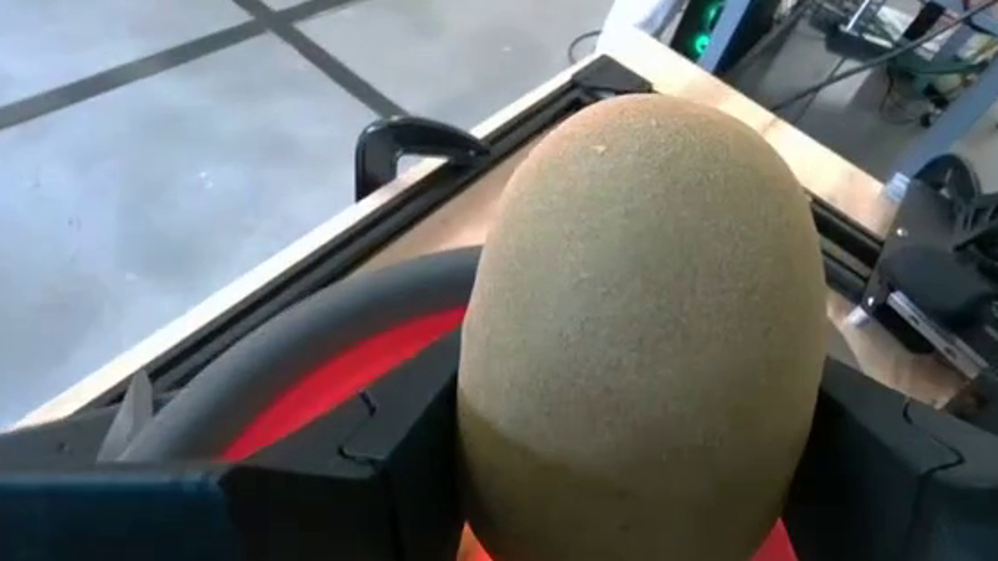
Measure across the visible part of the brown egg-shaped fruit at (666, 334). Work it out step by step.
Actual size ≈ 4.7 cm
Edges: (463, 334), (824, 334)
Apparent size = 824 − 463 = 361 px
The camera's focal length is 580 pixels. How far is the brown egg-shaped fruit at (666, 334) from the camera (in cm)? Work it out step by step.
Depth = focal length × actual size / apparent size = 580 × 4.7 / 361 = 7.6 cm
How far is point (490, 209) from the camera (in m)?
0.460
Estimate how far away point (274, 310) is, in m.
0.357
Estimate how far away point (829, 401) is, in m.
0.076
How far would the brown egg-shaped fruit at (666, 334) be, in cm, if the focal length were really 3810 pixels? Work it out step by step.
Depth = focal length × actual size / apparent size = 3810 × 4.7 / 361 = 49.6 cm
